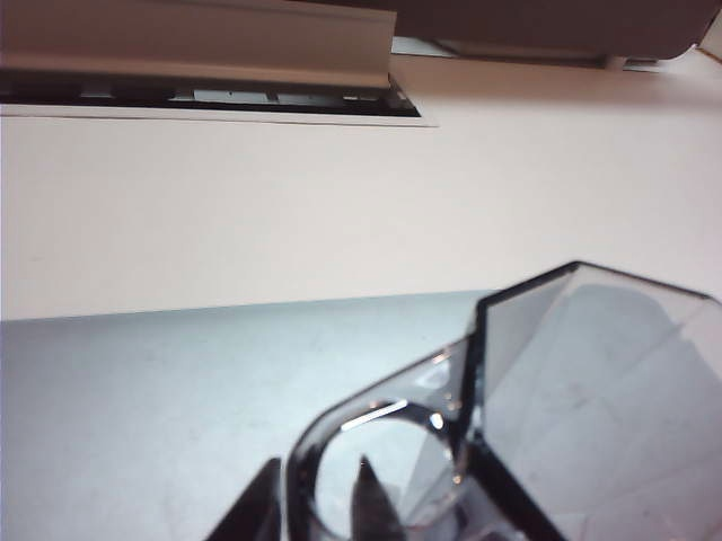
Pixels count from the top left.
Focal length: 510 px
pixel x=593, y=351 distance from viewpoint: 9.5 inches
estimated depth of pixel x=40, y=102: 14.1 inches
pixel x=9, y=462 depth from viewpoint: 6.3 inches
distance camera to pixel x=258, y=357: 8.1 inches
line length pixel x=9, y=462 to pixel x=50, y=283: 4.1 inches
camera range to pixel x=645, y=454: 8.0 inches
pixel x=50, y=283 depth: 9.5 inches
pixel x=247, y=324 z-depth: 8.5 inches
